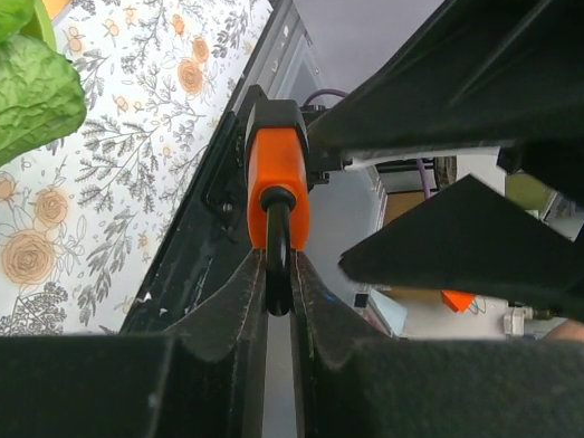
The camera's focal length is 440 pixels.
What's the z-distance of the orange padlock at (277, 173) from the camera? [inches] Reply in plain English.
The orange padlock at (277, 173) has a depth from the camera of 5.2 in.
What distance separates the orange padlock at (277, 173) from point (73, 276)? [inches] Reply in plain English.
Point (73, 276) lies at a distance from the orange padlock at (277, 173) of about 11.3 in.
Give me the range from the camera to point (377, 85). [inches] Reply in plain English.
Point (377, 85) has a depth from the camera of 4.9 in.
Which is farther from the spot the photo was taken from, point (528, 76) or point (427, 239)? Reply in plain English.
Checking point (528, 76) against point (427, 239), the farther from the camera turns out to be point (427, 239).
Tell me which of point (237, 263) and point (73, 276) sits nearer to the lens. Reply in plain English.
Comparing how far point (237, 263) and point (73, 276) are from the camera, the nearer is point (73, 276).
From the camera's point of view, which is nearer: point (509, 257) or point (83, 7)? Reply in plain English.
Of point (509, 257) and point (83, 7), the camera is closer to point (509, 257).
